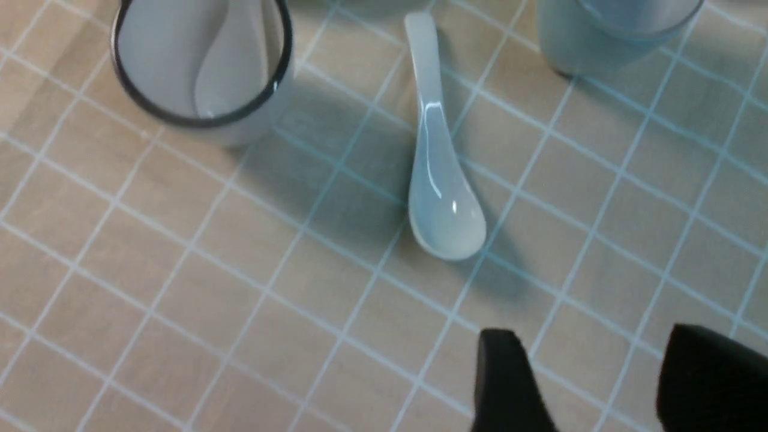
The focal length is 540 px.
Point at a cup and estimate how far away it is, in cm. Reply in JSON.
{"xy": [598, 33], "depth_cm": 25.5}
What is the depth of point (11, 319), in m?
0.290
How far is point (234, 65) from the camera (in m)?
0.280
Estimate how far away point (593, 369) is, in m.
0.303
